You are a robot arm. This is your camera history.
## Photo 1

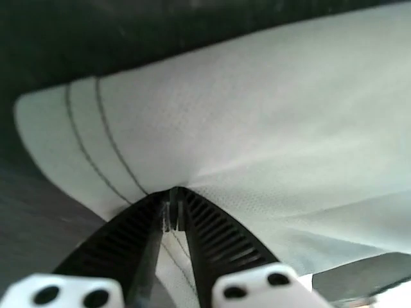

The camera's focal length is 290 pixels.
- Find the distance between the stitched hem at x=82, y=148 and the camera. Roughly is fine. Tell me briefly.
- Depth: 4 inches.
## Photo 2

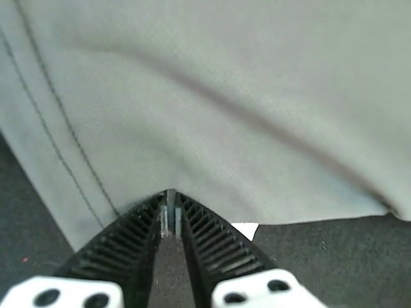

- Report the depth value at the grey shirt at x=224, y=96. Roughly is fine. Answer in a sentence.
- I'd estimate 5 inches.
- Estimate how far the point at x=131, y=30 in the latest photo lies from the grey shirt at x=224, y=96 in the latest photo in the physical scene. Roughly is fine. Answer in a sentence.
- That's roughly 2 inches.
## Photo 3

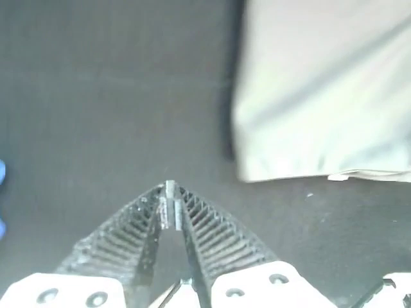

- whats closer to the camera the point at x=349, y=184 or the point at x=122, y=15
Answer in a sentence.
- The point at x=122, y=15 is the nearer one.
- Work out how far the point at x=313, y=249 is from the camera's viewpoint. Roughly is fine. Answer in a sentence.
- Its depth is about 11 inches.
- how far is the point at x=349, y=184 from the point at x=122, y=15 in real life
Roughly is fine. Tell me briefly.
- 9 inches or so.
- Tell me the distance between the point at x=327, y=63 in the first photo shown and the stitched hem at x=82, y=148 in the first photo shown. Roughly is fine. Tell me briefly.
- approx 3 inches
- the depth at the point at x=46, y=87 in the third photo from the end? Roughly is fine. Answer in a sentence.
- The depth is 4 inches.
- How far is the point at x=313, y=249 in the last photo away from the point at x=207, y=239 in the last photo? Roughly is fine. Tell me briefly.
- 9 inches or so.
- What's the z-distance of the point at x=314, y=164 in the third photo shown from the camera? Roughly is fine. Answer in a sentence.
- It's about 10 inches away.
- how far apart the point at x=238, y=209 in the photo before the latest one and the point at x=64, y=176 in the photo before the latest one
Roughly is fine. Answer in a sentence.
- That's roughly 4 inches.
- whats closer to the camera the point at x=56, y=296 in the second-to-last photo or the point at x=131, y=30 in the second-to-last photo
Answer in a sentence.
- It's the point at x=56, y=296 in the second-to-last photo.
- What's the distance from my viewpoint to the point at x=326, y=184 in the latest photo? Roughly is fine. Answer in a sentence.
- The depth is 10 inches.
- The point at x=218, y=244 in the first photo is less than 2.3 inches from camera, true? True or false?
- False
